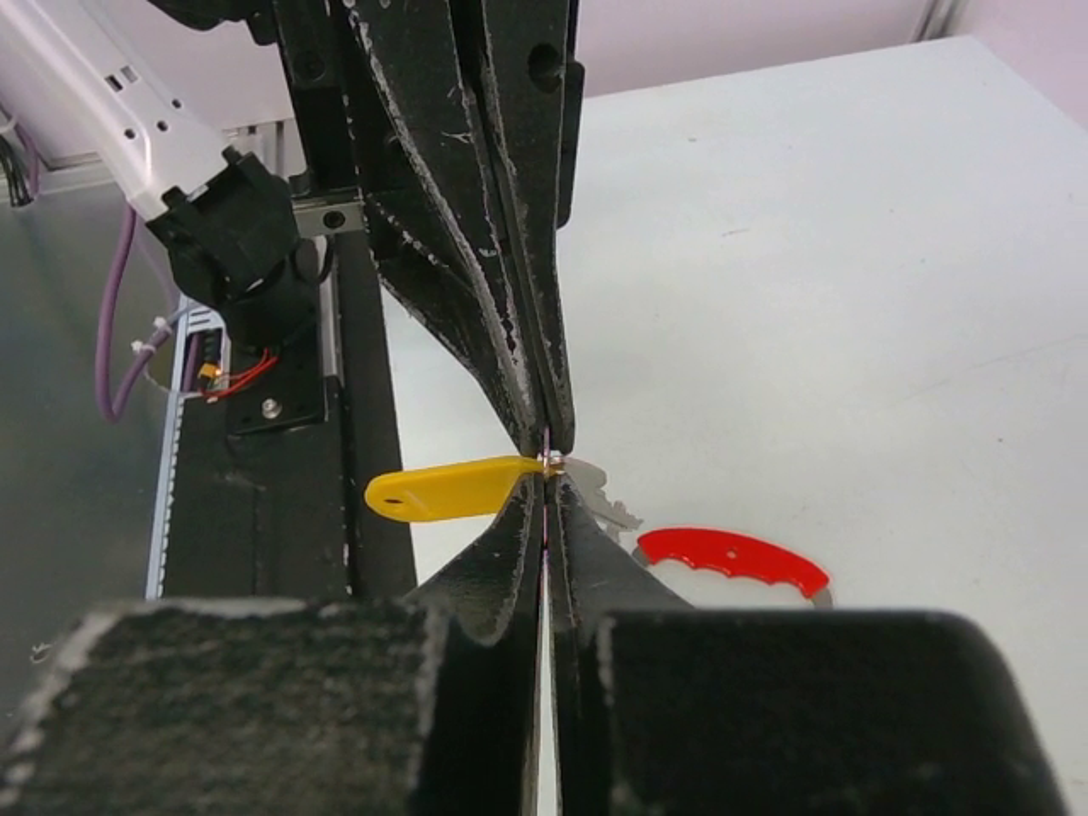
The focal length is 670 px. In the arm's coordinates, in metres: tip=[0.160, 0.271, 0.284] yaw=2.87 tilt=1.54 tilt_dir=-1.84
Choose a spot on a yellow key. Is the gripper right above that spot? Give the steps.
Yellow key: at (466, 488)
Where the gripper would land: (567, 738)
Error right in the image ≈ -0.020 m
Error up in the image ≈ 0.004 m
Image right, in the arm's axes = (cos(yaw), sin(yaw)) = (cos(2.87), sin(2.87)) = (-0.963, 0.268)
Image up, in the arm's axes = (-sin(yaw), cos(yaw)) = (-0.268, -0.963)
Move = error right × image right + error up × image up = -0.020 × (-0.963, 0.268) + 0.004 × (-0.268, -0.963) = (0.018, -0.009) m
Target = tip + move = (0.160, 0.271) + (0.018, -0.009) = (0.178, 0.262) m
Length of the move = √(0.018² + (-0.009)²) = 0.02012 m
Lined up (within 0.02 m)? 0.02012 ≥ 0.02, so no
